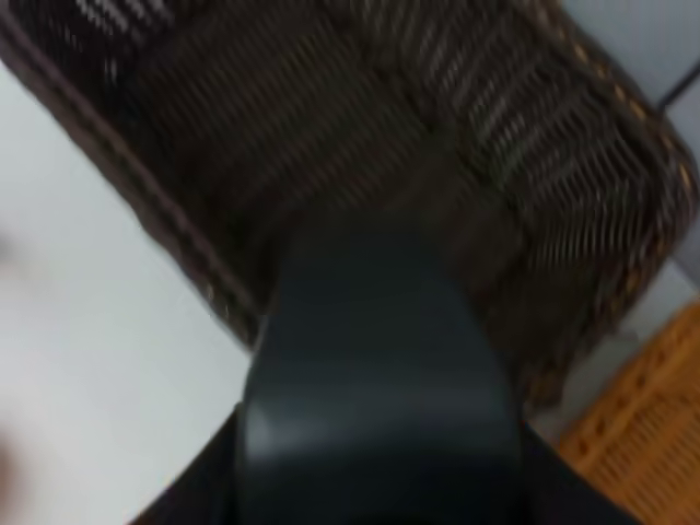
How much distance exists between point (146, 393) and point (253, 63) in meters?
0.198

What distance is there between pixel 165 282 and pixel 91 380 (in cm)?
6.3

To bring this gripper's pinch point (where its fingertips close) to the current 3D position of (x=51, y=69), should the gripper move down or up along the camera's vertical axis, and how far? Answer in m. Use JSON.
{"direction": "up", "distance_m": 0.105}

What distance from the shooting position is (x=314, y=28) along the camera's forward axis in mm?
399

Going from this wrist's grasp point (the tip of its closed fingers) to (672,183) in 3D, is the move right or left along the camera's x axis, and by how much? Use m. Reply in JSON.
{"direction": "right", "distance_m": 0.139}

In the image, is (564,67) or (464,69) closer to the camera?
(564,67)

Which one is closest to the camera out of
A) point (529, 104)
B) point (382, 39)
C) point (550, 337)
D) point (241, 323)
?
point (241, 323)

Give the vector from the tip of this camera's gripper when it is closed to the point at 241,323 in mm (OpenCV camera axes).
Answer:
(-47, -8, 139)

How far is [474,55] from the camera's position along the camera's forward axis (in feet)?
1.179

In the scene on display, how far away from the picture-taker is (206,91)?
386 mm

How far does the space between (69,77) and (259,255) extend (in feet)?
0.455

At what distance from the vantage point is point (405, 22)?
1.259 ft

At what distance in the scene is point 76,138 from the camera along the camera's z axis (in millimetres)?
248

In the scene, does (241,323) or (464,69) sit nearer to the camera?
(241,323)

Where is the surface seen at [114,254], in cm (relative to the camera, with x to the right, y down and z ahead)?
(-12.9, -0.6, 36.3)

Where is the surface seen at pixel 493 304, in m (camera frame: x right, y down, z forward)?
(0.081, 0.022, 0.370)

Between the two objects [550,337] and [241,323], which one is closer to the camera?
[241,323]

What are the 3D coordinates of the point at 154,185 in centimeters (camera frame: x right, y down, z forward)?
(-7.3, -3.0, 24.9)

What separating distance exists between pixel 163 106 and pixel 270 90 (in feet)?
0.204

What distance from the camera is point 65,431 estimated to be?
346mm

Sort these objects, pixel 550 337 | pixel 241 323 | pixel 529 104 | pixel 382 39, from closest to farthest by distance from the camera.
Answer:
pixel 241 323 → pixel 550 337 → pixel 529 104 → pixel 382 39

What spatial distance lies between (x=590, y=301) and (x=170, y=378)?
21.6 centimetres

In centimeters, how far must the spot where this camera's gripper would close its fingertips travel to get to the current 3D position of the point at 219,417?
25.1

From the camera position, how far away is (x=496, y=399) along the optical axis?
0.086 meters

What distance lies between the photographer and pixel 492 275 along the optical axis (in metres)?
0.381

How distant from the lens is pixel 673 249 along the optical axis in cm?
28.9

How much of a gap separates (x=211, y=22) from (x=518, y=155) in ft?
0.643
